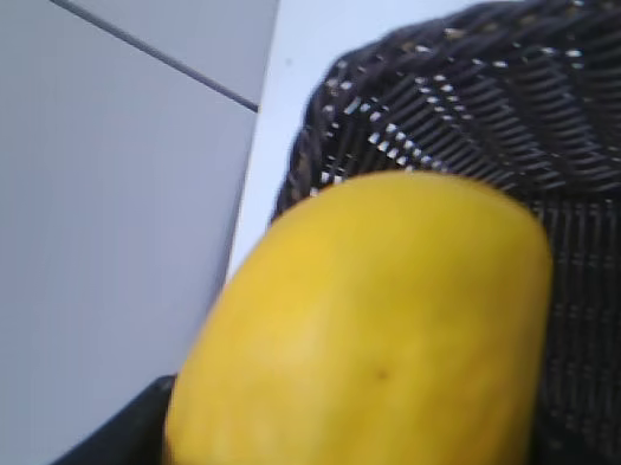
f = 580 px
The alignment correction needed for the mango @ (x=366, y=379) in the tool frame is 0.004 m right and 0.031 m up.
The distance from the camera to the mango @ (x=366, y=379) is 0.078 m.
